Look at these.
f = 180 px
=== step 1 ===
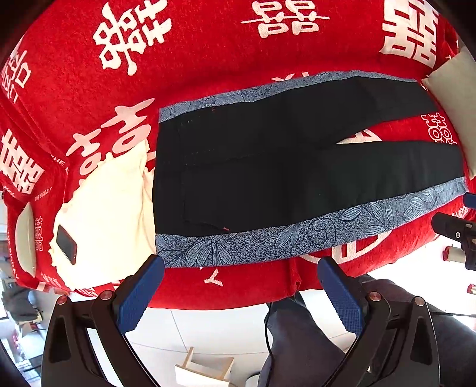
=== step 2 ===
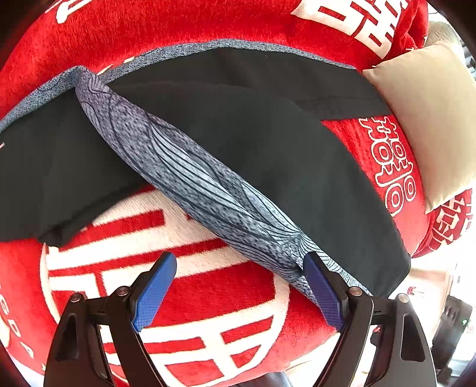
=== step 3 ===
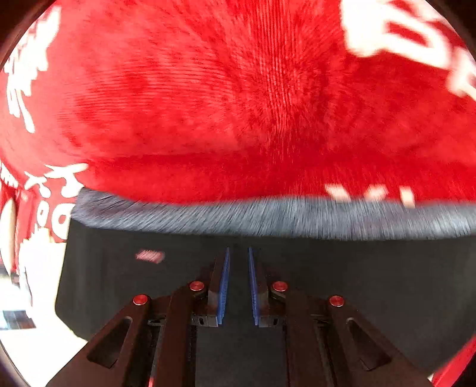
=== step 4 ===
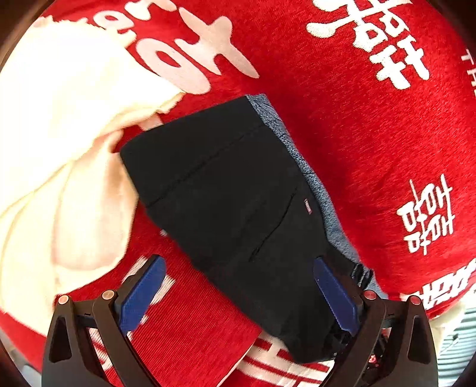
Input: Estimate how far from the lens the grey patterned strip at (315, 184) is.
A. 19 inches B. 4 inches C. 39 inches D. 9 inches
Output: D.
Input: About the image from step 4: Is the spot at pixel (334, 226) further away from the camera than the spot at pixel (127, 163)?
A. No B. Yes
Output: B.
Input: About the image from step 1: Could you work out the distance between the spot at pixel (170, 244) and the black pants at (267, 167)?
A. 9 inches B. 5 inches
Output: A.
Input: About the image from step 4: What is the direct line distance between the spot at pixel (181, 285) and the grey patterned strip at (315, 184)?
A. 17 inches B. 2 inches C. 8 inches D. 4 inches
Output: C.
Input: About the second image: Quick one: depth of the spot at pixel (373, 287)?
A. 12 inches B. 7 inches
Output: B.
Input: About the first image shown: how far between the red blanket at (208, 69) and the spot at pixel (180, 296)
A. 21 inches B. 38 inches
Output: A.
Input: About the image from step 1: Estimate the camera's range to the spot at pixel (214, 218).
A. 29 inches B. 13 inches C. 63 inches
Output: B.
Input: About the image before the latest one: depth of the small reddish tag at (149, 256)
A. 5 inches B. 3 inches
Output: A.
